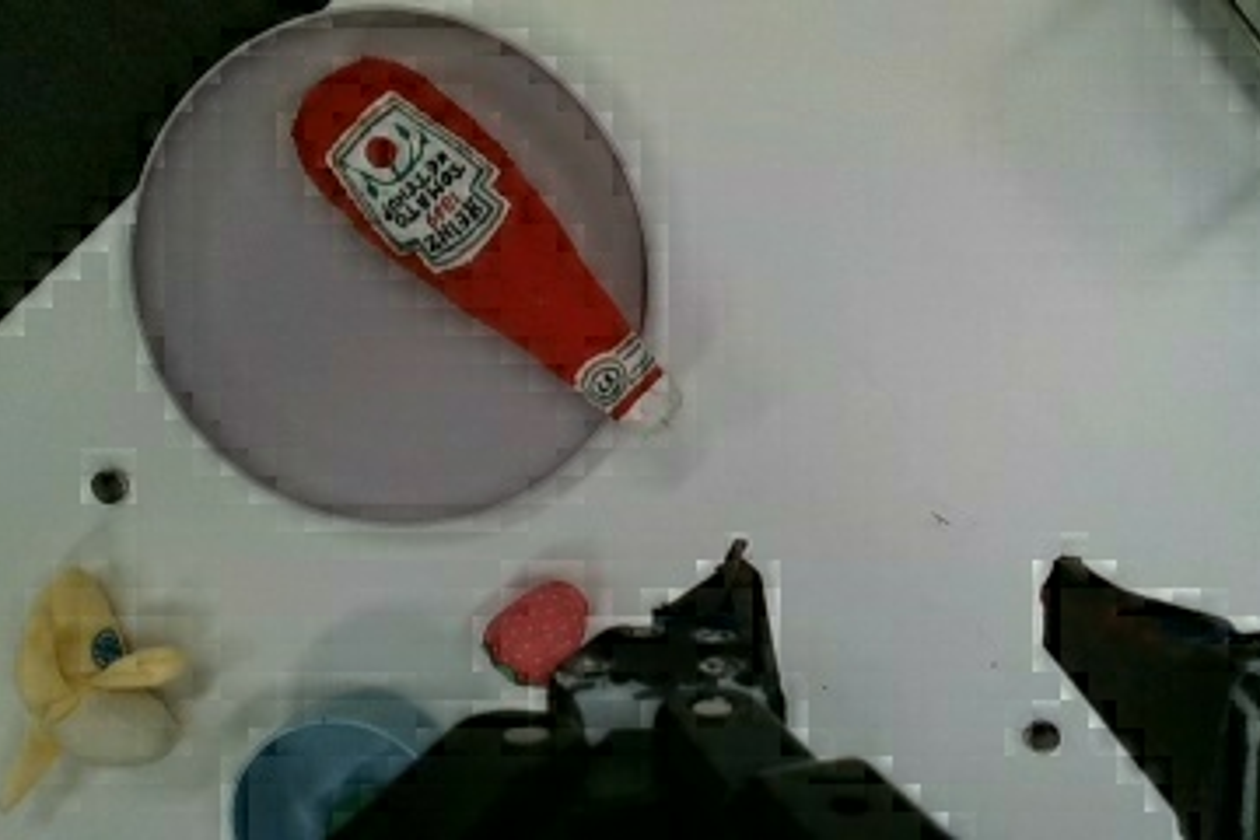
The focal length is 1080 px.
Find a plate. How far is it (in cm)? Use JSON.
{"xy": [271, 383], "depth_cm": 52.5}
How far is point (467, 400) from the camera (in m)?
0.531
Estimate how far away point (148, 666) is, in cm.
50.9
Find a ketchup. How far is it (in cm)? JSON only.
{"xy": [467, 239], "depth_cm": 49.0}
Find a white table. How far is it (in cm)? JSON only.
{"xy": [992, 264], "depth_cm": 54.0}
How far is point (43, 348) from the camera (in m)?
0.527
